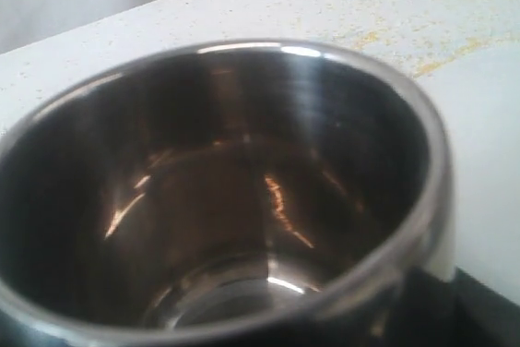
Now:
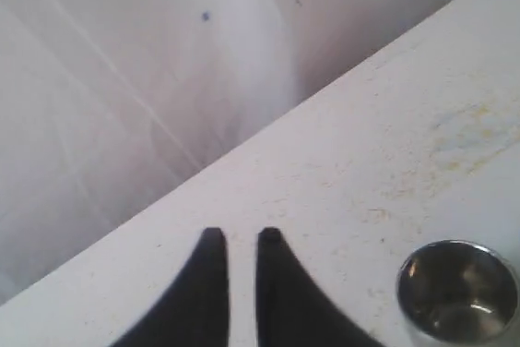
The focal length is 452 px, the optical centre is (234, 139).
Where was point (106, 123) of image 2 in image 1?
out of view
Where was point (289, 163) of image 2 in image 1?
[77, 77]
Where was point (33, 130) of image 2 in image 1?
out of view
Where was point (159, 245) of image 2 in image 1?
out of view
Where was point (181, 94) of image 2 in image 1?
out of view
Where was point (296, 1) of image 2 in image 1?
out of view
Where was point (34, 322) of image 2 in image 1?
out of view
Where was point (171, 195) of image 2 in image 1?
out of view
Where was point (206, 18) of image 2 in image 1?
out of view
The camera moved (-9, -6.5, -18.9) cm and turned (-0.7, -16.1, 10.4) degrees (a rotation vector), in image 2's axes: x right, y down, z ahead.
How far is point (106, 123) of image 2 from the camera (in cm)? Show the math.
Same point in image 1: out of view, so can't triangulate
Estimated depth ≈ 61.2 cm
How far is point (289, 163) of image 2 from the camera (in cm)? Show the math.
Same point in image 1: (77, 77)
Lens distortion: small
With the camera's turn undone = (77, 77) rotated by (0.7, 16.1, -10.4) degrees = (201, 92)
Disparity in x = 201 − 289 = -88 px
Pixels from centre = 201 − 234 = -33 px
Depth = (focal length × move right − pixels from centre × move ahead) / disparity = (452 × (-9) − (-33) × (-18.9)) / (-88) = (-4068 − 623.7) / (-88) = -4691.7 / (-88) = 53.3 cm
